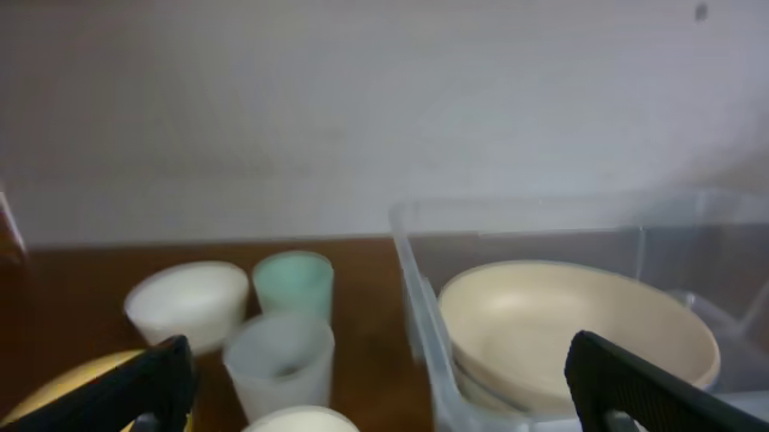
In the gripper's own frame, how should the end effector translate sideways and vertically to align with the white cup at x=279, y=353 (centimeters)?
Left: 8.8 centimeters; down: 17.2 centimeters
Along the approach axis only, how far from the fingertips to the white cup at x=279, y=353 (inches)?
6.6 inches
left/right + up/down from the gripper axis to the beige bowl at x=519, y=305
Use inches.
Right: 5.4 inches; down: 7.4 inches
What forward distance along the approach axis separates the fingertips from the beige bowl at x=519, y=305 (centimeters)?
25.1 centimeters
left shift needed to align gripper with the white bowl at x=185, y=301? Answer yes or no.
Yes
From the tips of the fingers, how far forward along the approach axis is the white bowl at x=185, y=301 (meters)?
0.294 meters
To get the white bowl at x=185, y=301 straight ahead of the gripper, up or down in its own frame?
Down
